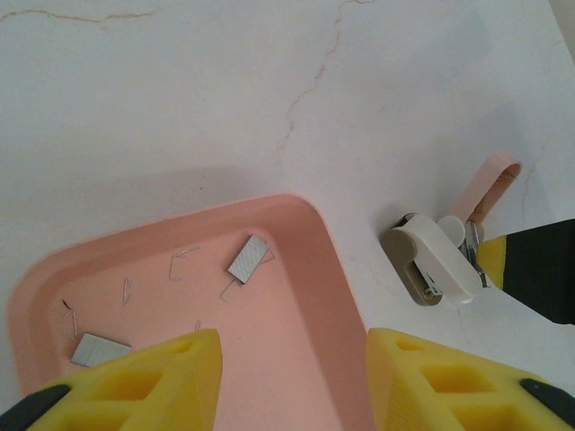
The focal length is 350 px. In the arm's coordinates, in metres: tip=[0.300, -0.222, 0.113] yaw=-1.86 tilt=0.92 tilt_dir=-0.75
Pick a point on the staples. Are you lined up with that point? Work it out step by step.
Staples: at (248, 259)
Spot straight below the gripper: (195, 344)
Error right in the image ≈ 0.024 m
Error up in the image ≈ 0.044 m
Image right, in the arm's axes = (cos(yaw), sin(yaw)) = (cos(-1.86), sin(-1.86)) = (-0.285, -0.958)
Image up, in the arm's axes = (-sin(yaw), cos(yaw)) = (0.958, -0.285)
Move = error right × image right + error up × image up = 0.024 × (-0.285, -0.958) + 0.044 × (0.958, -0.285) = (0.035, -0.036) m
New position = tip + move = (0.300, -0.222) + (0.035, -0.036) = (0.335, -0.258) m
Length of the move = √(0.035² + (-0.036)²) = 0.050 m
Lined up (within 0.02 m)? 0.050 ≥ 0.02, so no
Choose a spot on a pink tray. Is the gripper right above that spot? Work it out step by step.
Pink tray: at (317, 248)
Spot straight below the gripper: (195, 344)
Error right in the image ≈ 0.051 m
Error up in the image ≈ 0.047 m
Image right, in the arm's axes = (cos(yaw), sin(yaw)) = (cos(-1.86), sin(-1.86)) = (-0.285, -0.958)
Image up, in the arm's axes = (-sin(yaw), cos(yaw)) = (0.958, -0.285)
Move = error right × image right + error up × image up = 0.051 × (-0.285, -0.958) + 0.047 × (0.958, -0.285) = (0.030, -0.062) m
New position = tip + move = (0.300, -0.222) + (0.030, -0.062) = (0.330, -0.284) m
Length of the move = √(0.030² + (-0.062)²) = 0.069 m
Lined up (within 0.02 m)? 0.069 ≥ 0.02, so no
